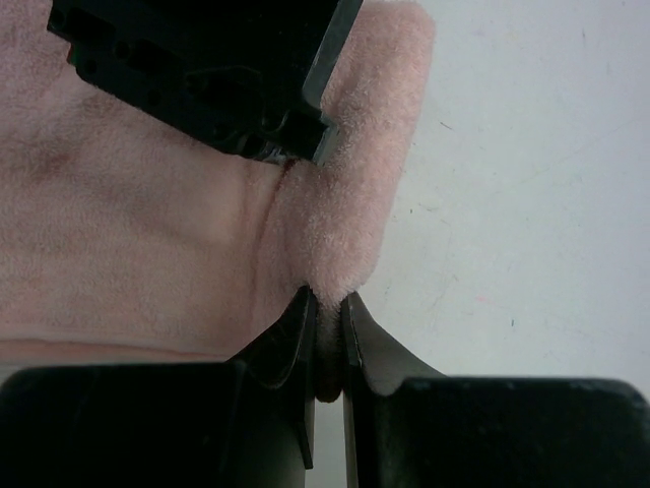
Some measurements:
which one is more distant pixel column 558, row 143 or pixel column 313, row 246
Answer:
Pixel column 558, row 143
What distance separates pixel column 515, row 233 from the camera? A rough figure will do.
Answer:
29 cm
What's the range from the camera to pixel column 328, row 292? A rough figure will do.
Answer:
13 cm
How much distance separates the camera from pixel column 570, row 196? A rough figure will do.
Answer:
32 cm
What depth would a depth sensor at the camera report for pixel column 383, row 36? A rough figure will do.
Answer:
16 cm
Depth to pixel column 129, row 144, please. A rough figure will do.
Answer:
17 cm
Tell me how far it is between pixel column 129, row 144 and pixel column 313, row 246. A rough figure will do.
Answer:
9 cm
